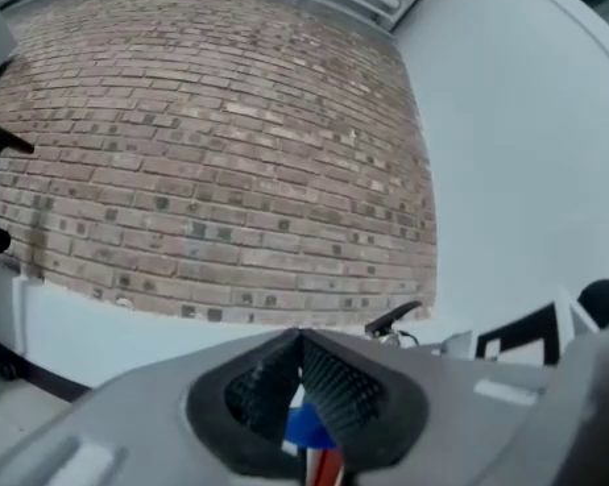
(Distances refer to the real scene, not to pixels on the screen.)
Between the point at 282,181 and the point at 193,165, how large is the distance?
0.955ft

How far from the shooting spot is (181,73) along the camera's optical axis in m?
0.522

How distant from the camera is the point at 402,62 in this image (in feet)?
3.535

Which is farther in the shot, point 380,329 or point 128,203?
point 128,203

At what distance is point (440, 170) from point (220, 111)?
1062mm

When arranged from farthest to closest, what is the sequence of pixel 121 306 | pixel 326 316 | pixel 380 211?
pixel 380 211 → pixel 326 316 → pixel 121 306

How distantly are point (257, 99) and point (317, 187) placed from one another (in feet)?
1.346

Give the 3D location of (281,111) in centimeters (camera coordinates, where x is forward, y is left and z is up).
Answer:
(65.7, 8.1, 49.9)

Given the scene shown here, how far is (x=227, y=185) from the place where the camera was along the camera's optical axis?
1.847 feet

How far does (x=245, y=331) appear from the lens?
0.539 meters

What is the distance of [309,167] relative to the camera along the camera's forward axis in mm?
674

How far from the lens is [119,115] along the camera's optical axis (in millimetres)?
434

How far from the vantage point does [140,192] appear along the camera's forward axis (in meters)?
0.462

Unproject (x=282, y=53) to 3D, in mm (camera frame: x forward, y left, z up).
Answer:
(695, 86, 883)

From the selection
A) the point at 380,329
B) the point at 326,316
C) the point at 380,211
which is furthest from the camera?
the point at 380,211

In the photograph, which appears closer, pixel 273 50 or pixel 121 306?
pixel 121 306

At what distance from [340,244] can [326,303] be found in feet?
0.682

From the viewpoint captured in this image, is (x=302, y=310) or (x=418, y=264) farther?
(x=418, y=264)

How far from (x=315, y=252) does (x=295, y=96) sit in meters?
0.628

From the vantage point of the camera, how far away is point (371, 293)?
2.357 feet

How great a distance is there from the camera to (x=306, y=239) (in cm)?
64.3

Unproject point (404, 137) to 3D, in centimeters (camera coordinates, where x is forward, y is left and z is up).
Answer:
(90.0, -52.3, 53.9)

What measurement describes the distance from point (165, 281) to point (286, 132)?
0.633 m
